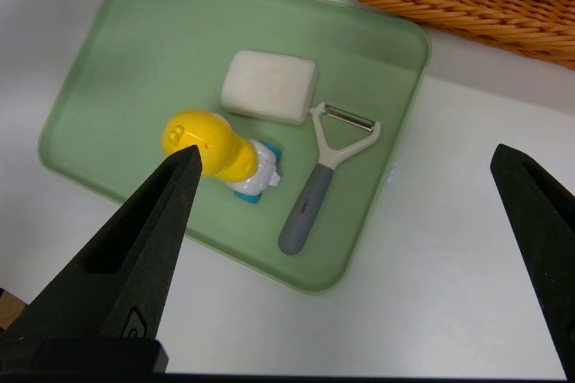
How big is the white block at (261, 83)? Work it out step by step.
Actual span ≈ 8.8 cm
Endpoints: (225, 77), (312, 93)
Span in the image = √((312 - 225)² + (93 - 77)²) = 88 px
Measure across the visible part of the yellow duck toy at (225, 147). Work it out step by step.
Actual span ≈ 3.8 cm
Endpoints: (209, 176), (234, 132)
Span in the image = √((234 - 209)² + (176 - 132)²) = 51 px
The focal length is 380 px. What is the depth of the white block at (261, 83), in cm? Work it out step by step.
Depth = focal length · actual span / span in the image = 380 · 8.8 / 88 = 38.0 cm
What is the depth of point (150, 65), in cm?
42.7
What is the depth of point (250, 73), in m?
0.365
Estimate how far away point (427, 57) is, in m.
0.352
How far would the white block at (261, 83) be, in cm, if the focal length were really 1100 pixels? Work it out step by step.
Depth = focal length · actual span / span in the image = 1100 · 8.8 / 88 = 110.0 cm
